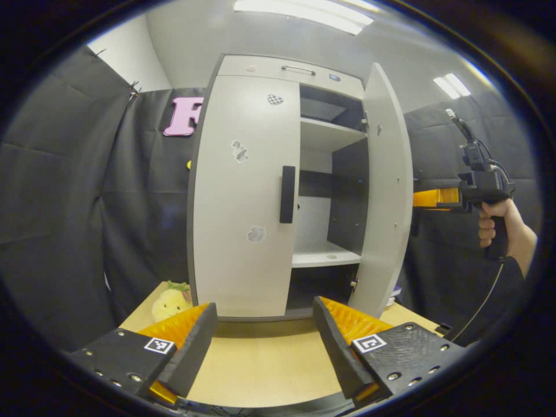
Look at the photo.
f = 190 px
the spot at pixel (271, 248) depth from viewpoint - 17.7 in
the spot at pixel (303, 337)-the spot at pixel (150, 222) closer to camera - The spot at pixel (303, 337)
real distance the spot at pixel (303, 337) to the spot at pixel (150, 222) - 35.5 in
the spot at pixel (188, 121) depth (from camera) - 32.3 in
range to the spot at pixel (278, 247) - 17.9 in
depth reading for the spot at pixel (278, 149) - 17.2 in
